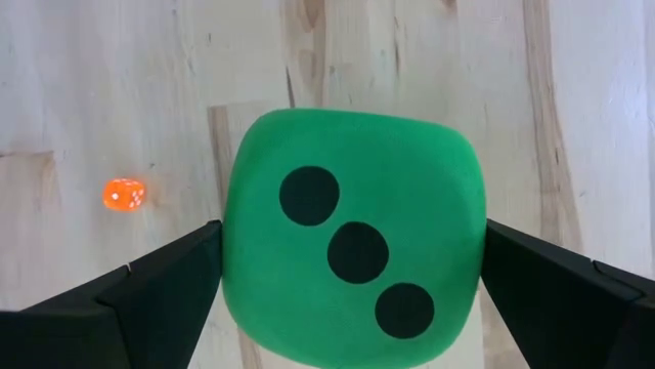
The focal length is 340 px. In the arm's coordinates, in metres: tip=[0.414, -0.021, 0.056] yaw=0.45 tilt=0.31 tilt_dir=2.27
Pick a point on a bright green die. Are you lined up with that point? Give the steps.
Bright green die: pixel (352, 205)
Going straight down, the gripper lands at: (358, 240)
Gap right in the picture ≈ -0.002 m
Gap up in the picture ≈ 0.013 m
Picture right, in the arm's axes = (cos(yaw), sin(yaw)) = (cos(0.45), sin(0.45)) = (0.900, 0.435)
Picture up, in the arm's axes = (-sin(yaw), cos(yaw)) = (-0.435, 0.900)
Move = gap right × picture right + gap up × picture up = -0.002 × (0.900, 0.435) + 0.013 × (-0.435, 0.900) = (-0.007, 0.011) m
Target = tip + move = (0.414, -0.021) + (-0.007, 0.011) = (0.407, -0.010) m
Distance to move = √((-0.007)² + 0.011²) = 0.013 m
Lined up (within 0.02 m)? 0.013 < 0.02, so yes
